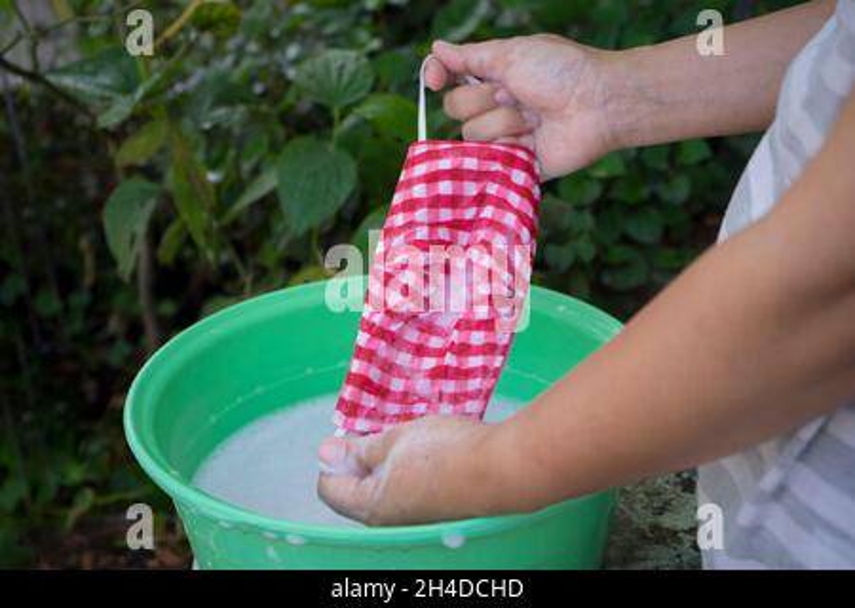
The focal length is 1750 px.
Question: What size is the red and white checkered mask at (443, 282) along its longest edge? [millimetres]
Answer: Looks like 179 millimetres.

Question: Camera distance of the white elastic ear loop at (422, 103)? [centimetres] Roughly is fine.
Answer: Looks like 109 centimetres.

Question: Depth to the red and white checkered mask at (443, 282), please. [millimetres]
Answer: 1077 millimetres from the camera.

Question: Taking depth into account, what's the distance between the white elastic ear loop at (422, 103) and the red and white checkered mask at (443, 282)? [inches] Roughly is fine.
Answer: About 4 inches, straight-line.

